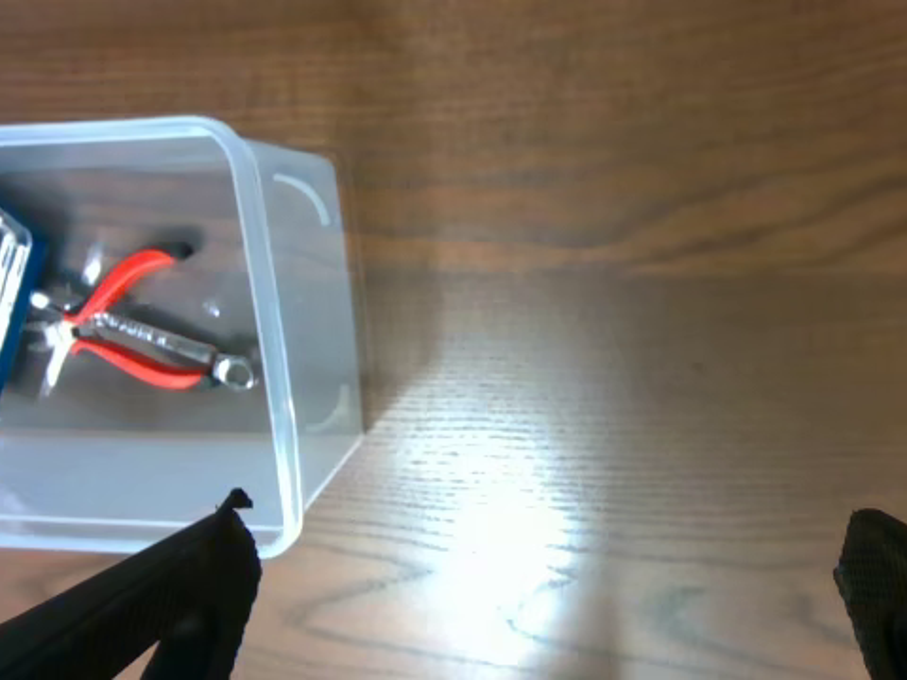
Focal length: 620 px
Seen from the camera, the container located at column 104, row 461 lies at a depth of 36.4 centimeters.
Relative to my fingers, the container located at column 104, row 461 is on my left.
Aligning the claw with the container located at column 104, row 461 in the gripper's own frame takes 26.4 centimeters to the left and 14.8 centimeters down.
